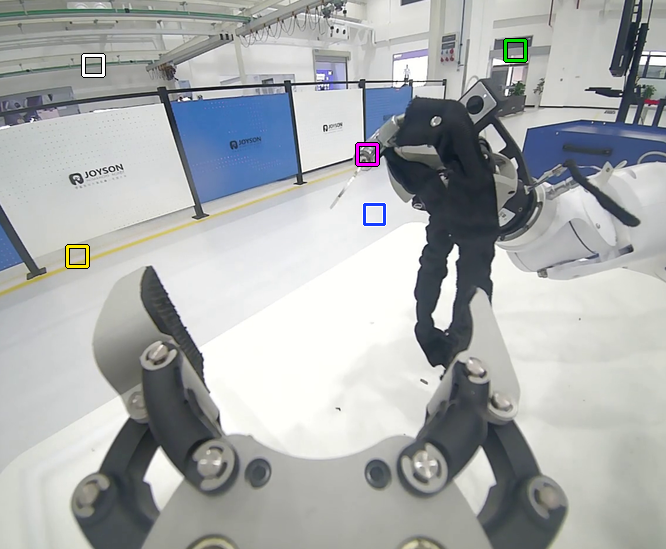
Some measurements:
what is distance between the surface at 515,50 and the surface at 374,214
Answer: 5.60 m
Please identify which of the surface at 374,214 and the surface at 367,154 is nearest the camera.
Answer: The surface at 367,154
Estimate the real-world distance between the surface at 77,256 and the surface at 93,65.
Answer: 3.96 m
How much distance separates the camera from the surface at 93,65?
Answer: 3.98 m
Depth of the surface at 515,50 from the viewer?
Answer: 5.25 m
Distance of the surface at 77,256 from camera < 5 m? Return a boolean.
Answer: True
